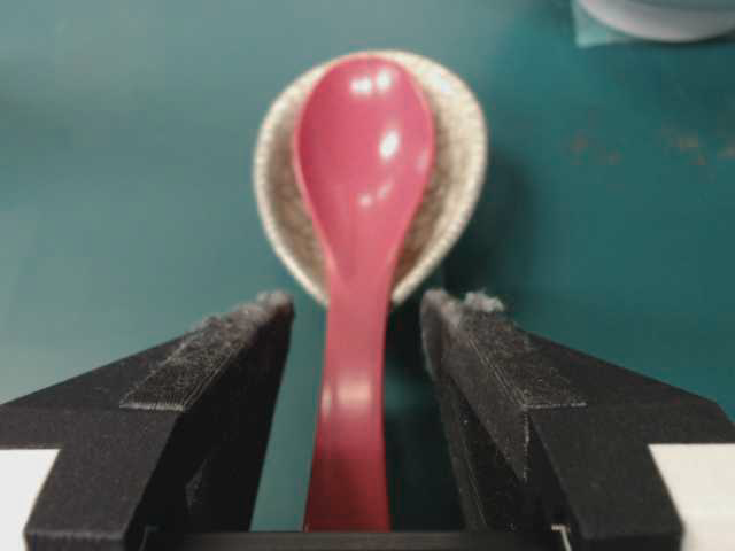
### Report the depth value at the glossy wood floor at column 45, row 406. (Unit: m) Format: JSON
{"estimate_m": null}

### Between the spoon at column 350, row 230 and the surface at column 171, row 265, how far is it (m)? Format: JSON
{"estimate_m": 0.062}

